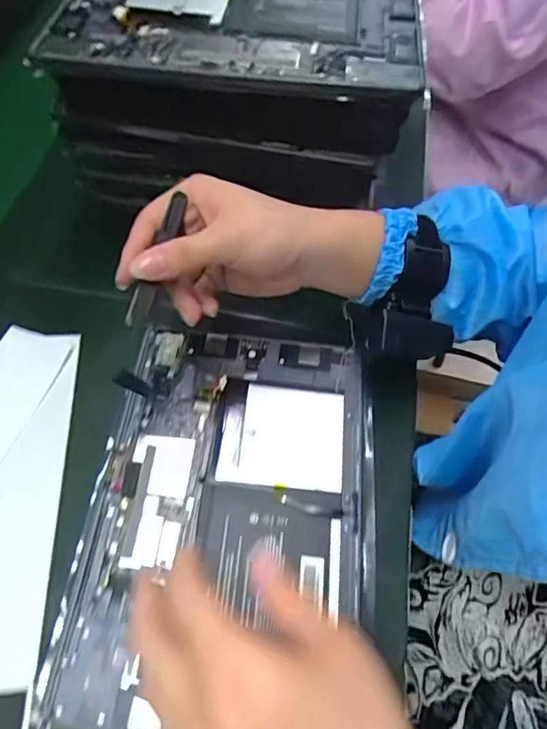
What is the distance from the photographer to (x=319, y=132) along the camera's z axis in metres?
0.36

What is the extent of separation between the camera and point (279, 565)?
317 mm

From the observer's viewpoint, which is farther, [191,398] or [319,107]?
[191,398]

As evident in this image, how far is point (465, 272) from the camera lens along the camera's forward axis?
1.196 feet

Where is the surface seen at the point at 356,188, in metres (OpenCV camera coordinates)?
(0.066, -0.140, 0.410)

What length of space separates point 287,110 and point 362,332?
0.522 feet

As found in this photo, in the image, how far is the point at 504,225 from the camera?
0.36 m

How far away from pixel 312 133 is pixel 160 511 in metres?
0.28

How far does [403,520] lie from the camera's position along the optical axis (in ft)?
1.43

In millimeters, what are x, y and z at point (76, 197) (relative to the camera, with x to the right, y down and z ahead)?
(-173, -146, 459)

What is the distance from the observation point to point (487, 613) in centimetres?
28.4

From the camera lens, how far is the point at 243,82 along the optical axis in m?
0.33

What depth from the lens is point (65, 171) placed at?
44.2 centimetres

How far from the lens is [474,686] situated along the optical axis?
28.4 centimetres

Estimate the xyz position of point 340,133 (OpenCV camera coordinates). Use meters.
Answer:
(0.047, -0.162, 0.363)

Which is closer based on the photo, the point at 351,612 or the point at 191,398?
the point at 351,612

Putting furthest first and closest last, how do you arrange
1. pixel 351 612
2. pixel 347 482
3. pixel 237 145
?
pixel 237 145
pixel 347 482
pixel 351 612

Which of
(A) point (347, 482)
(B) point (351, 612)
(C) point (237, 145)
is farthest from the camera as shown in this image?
(C) point (237, 145)

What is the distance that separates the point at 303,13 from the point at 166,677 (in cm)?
41.7

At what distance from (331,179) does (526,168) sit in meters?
0.60

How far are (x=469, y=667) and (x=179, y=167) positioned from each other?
1.320 feet

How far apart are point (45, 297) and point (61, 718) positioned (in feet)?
1.00
